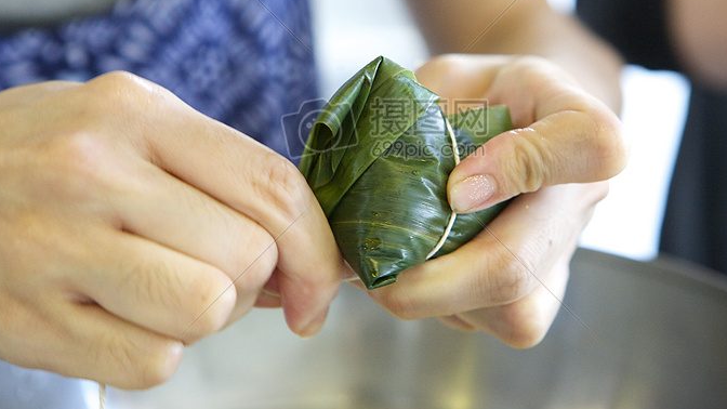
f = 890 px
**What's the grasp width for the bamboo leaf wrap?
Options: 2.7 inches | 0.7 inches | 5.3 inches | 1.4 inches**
2.7 inches

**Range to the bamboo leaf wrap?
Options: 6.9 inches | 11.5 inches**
11.5 inches

